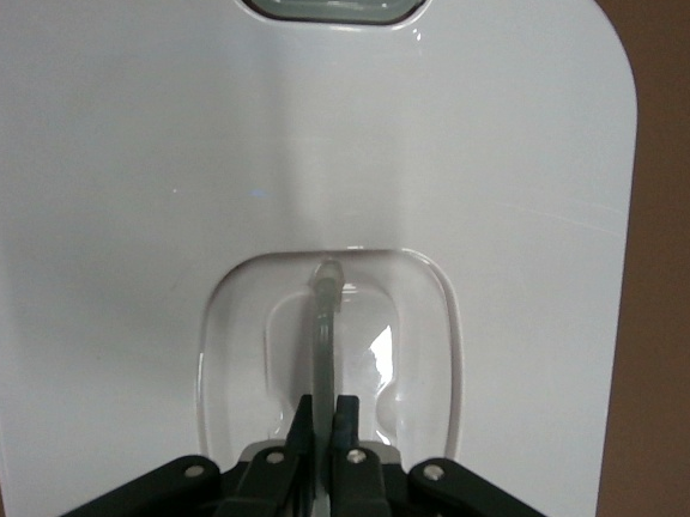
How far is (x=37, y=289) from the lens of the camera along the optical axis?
198 mm

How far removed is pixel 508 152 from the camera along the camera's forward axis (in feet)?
0.62

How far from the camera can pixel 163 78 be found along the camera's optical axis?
19.2cm

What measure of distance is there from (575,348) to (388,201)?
13.4 cm

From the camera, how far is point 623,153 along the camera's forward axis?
0.22 metres

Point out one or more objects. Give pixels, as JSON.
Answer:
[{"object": "clear handle", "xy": [325, 318]}]

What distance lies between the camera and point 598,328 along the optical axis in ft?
0.77

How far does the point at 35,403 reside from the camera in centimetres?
20.5

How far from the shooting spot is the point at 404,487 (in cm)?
11.2

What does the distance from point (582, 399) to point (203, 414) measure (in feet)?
0.63

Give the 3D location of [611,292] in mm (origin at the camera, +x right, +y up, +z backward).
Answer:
(137, -18, -233)

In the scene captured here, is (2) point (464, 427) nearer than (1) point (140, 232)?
No

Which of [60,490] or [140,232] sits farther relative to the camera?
[60,490]

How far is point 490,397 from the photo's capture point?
0.677ft

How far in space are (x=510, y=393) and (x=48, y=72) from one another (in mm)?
235

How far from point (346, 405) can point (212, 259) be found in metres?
0.07

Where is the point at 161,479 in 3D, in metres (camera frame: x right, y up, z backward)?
(-0.043, -0.052, -0.109)
